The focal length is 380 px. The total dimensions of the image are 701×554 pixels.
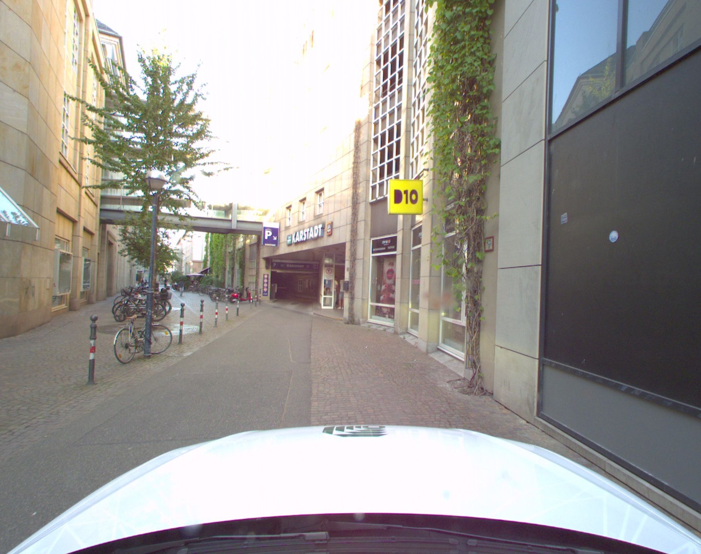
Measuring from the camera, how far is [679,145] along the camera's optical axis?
265 centimetres

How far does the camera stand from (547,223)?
13.7 ft

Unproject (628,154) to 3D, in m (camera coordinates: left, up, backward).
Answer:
(-2.20, 0.95, -3.05)

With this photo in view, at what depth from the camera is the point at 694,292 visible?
2456mm

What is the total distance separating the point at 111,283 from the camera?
30139mm

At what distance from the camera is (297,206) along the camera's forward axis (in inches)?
855

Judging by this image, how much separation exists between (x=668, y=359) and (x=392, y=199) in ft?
22.9

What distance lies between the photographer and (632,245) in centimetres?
299

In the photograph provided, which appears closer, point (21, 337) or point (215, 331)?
point (21, 337)

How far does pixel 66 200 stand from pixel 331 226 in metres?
10.3

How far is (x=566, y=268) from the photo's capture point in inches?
147

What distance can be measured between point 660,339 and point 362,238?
1218cm

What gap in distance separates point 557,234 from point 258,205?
23.5 meters

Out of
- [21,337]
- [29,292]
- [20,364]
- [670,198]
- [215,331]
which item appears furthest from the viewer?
[215,331]

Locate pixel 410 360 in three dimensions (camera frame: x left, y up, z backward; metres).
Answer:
(-1.21, -1.69, -7.79)

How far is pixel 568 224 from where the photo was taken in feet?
12.4

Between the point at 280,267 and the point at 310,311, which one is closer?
the point at 310,311

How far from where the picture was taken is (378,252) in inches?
561

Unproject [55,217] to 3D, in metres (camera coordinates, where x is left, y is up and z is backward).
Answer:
(9.81, 1.93, -12.67)

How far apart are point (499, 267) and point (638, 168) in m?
2.39

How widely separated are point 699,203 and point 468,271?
11.6ft

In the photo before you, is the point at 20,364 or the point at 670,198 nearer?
the point at 670,198

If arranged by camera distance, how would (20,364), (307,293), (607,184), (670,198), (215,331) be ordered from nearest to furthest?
(670,198)
(607,184)
(20,364)
(215,331)
(307,293)
